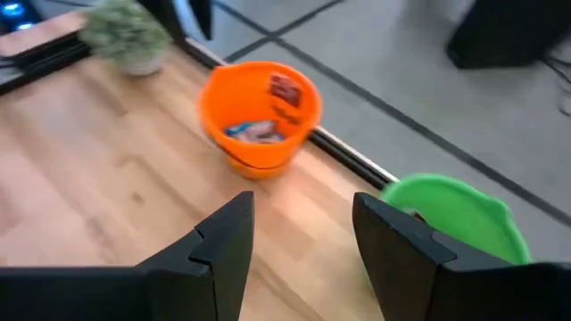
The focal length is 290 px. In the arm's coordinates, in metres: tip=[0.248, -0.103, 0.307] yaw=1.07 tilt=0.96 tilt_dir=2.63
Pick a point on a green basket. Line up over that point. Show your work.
Green basket: pixel (451, 218)
Going straight down, the gripper lands at: (285, 314)
Gap right in the picture ~ 0.202 m
Gap up in the picture ~ 0.097 m
Picture right, in the arm's axes = (cos(yaw), sin(yaw)) = (cos(1.07), sin(1.07)) = (0.480, 0.877)
Picture up, in the arm's axes = (-sin(yaw), cos(yaw)) = (-0.877, 0.480)
Move = gap right * picture right + gap up * picture up = 0.202 * (0.480, 0.877) + 0.097 * (-0.877, 0.480) = (0.012, 0.224) m
New position = tip + move = (0.248, -0.103) + (0.012, 0.224) = (0.260, 0.121) m
Distance to move = sqrt(0.012**2 + 0.224**2) = 0.224 m
Lined up already (within 0.02 m)? 0.224 >= 0.02, so no
